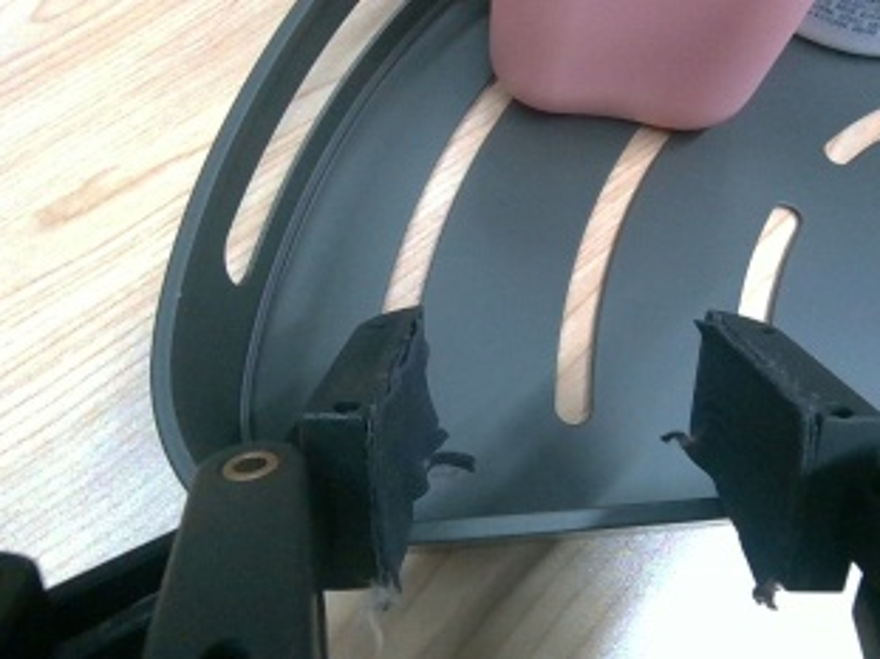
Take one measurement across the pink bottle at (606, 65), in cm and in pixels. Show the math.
True span ≈ 6.3 cm
Edge pixels: (493, 65), (771, 65)
Span in pixels = 771 - 493 = 278 px
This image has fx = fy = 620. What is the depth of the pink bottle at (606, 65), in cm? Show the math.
Distance = focal length · true span / span in pixels = 620 · 6.3 / 278 = 14.1 cm
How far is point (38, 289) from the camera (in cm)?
13.5
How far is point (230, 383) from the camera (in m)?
0.120
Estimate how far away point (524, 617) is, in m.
0.119
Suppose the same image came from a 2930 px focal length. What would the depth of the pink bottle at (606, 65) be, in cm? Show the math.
Distance = focal length · true span / span in pixels = 2930 · 6.3 / 278 = 66.4 cm
